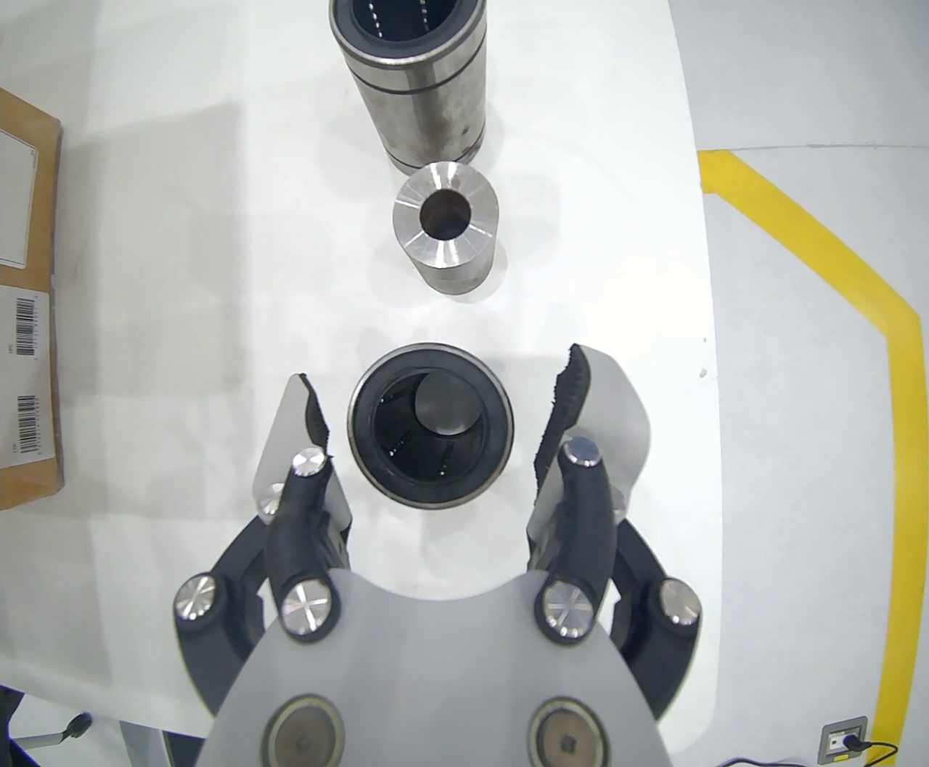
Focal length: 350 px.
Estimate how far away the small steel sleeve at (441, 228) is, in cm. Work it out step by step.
Physical size ~ 3.6 cm
Edges: (393, 228), (496, 228)
Apparent size = 496 - 393 = 103 px
Distance = focal length * physical size / apparent size = 350 * 3.6 / 103 = 12.2 cm
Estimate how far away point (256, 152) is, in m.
0.180
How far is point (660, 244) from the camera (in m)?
0.158
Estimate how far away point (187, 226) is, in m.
0.185
